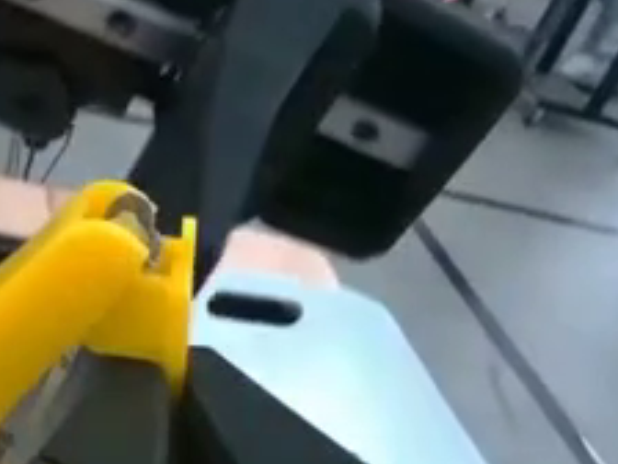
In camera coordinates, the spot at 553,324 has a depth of 2.91 meters.
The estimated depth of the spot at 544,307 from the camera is 2.99 meters.
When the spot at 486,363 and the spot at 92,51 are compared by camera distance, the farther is the spot at 486,363.
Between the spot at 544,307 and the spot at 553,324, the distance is 0.09 meters.
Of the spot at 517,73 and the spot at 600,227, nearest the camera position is the spot at 517,73.
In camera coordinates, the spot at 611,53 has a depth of 4.88 meters.
